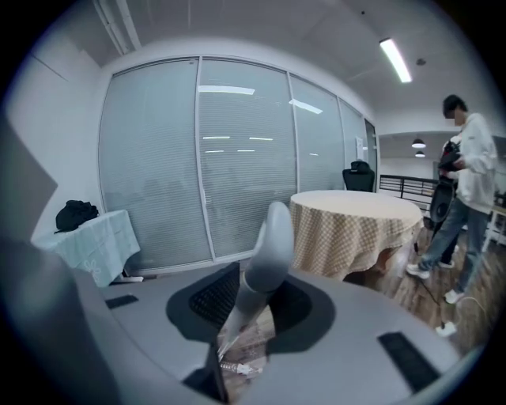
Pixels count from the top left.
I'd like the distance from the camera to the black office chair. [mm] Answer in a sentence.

The distance from the camera to the black office chair is 1234 mm.

